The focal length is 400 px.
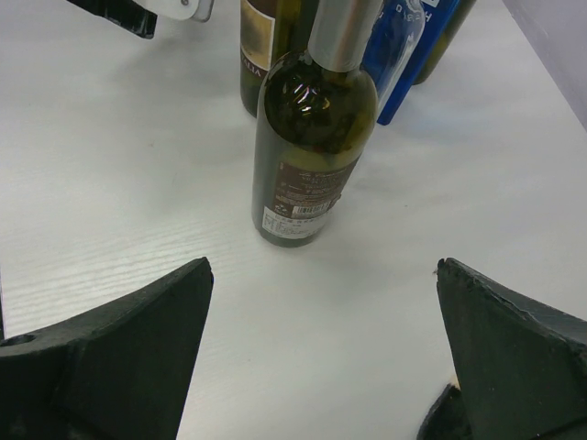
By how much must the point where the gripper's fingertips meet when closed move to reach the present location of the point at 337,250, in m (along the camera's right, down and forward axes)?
(0.034, 0.014, 0.254)

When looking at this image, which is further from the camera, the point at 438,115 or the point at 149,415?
the point at 438,115

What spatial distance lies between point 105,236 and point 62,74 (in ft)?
0.64

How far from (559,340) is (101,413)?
0.291 feet

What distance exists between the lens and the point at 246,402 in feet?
1.11

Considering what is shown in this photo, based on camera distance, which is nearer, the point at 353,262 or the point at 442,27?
the point at 442,27

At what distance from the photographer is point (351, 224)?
41.7 cm

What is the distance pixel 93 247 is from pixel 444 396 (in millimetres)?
350

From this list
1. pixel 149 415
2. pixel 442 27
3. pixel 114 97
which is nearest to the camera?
pixel 149 415

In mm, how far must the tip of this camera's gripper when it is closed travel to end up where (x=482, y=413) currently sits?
71

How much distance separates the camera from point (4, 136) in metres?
0.41

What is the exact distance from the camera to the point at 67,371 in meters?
0.07

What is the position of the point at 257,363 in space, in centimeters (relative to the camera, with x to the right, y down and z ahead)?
(-3.1, 12.6, 35.3)

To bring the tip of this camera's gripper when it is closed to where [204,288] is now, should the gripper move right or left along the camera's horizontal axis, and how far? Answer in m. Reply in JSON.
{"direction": "left", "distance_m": 0.043}

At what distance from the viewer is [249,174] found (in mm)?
423

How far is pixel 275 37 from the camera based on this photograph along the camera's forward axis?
333 millimetres

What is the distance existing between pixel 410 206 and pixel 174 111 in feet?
0.91

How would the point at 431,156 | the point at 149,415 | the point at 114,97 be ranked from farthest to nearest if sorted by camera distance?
the point at 431,156 > the point at 114,97 > the point at 149,415

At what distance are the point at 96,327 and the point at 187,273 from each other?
42 mm

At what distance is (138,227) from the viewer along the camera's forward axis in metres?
0.39

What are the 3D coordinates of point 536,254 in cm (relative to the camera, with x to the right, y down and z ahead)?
(28.0, 4.0, 43.3)

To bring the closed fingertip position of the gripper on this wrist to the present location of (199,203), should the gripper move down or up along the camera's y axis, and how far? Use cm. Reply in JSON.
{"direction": "up", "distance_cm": 3.4}

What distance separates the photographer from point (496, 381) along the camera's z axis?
0.09 meters

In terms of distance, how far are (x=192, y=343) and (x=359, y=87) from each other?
0.516 feet

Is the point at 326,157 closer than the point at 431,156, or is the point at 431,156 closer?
the point at 326,157

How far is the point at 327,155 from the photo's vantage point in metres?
0.24

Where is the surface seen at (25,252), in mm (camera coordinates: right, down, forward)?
(-234, 28, 366)
